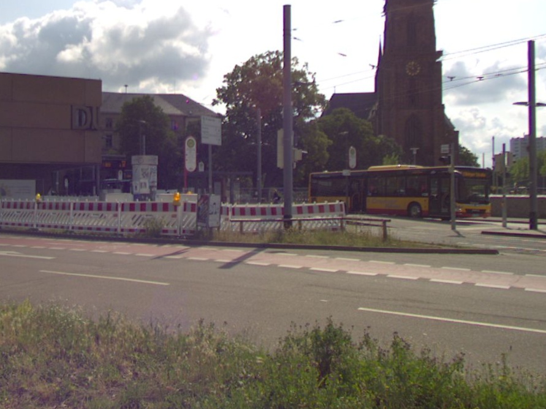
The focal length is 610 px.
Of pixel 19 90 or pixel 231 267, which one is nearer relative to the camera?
pixel 231 267

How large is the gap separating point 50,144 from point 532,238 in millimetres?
22671

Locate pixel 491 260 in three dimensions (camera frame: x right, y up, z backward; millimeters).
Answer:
(4665, -1167, -14792)

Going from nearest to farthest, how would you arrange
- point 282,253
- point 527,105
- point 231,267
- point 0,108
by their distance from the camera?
point 231,267 → point 282,253 → point 527,105 → point 0,108

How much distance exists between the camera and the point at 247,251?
15139 millimetres

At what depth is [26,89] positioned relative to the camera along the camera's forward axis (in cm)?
3082

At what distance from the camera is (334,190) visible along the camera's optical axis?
40.2m

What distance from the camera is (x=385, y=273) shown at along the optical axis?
11825mm

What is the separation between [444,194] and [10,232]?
2156 centimetres

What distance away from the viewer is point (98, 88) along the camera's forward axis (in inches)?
1303

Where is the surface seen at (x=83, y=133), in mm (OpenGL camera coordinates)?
(-10457, 3795, -32666)

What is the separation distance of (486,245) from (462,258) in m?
5.63

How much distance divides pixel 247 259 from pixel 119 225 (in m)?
6.07

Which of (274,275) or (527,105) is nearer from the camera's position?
(274,275)

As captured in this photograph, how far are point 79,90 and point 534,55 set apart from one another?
21.5 m

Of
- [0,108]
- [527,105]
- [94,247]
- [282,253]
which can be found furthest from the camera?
[0,108]

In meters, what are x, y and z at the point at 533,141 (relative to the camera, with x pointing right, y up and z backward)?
(9.73, 2.40, -25.87)

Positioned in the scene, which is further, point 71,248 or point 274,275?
point 71,248

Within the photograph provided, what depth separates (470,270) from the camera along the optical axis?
12.7 meters

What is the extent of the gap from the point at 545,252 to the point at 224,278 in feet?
34.4

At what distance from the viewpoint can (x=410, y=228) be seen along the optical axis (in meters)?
28.8

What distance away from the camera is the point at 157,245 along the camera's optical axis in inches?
651

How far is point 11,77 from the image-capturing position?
30.4m
